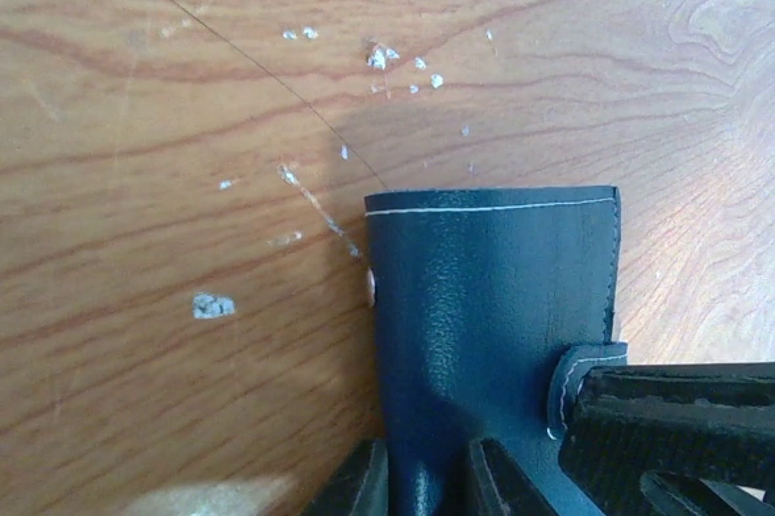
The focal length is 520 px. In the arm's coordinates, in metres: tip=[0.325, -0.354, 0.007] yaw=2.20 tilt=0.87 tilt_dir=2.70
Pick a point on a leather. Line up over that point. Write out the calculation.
Leather: pixel (495, 281)
Spot straight below the gripper: (424, 471)
Offset right in the picture ~ 0.011 m
Offset up in the picture ~ 0.035 m
Picture right, in the arm's axes = (cos(yaw), sin(yaw)) = (cos(2.20), sin(2.20)) = (-0.589, 0.808)
Picture up, in the arm's axes = (-sin(yaw), cos(yaw)) = (-0.808, -0.589)
Move = offset right * picture right + offset up * picture up = 0.011 * (-0.589, 0.808) + 0.035 * (-0.808, -0.589) = (-0.035, -0.012) m
New position = tip + move = (0.325, -0.354) + (-0.035, -0.012) = (0.290, -0.366) m
Length of the move = sqrt((-0.035)**2 + (-0.012)**2) = 0.037 m
Lined up to begin with (within 0.02 m)? 0.037 >= 0.02, so no
